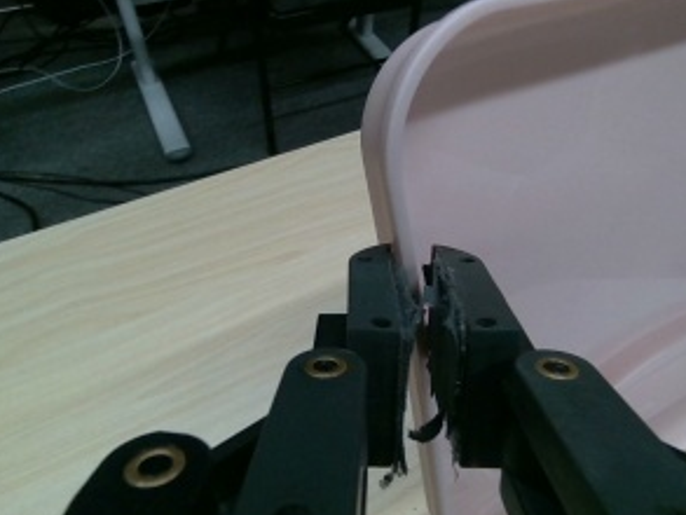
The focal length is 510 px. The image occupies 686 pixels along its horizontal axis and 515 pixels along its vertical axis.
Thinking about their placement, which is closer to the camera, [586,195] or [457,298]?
[457,298]

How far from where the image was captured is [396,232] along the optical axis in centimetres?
10.0

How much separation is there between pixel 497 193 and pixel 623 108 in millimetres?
59

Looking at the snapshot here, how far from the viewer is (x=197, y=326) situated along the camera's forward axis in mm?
357

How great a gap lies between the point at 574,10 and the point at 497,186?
1.85 inches

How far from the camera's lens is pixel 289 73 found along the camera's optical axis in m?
1.647

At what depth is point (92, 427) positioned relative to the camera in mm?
312

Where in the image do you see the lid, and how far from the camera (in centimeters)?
(623, 195), 16.9 centimeters

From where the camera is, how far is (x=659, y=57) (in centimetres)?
15.9

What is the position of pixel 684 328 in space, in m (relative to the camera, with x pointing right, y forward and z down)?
(0.143, 0.203, 0.030)

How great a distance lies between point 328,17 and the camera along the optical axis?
1.161m

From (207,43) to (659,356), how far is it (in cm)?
184.2

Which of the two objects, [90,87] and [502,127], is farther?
[90,87]

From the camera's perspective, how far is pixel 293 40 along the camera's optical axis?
1.773 metres

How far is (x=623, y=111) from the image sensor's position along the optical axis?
159 mm

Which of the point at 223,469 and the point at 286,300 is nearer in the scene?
the point at 223,469

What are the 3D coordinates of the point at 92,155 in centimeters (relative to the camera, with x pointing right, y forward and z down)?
(-66.8, 139.4, -27.2)

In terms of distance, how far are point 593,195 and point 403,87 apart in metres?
0.100
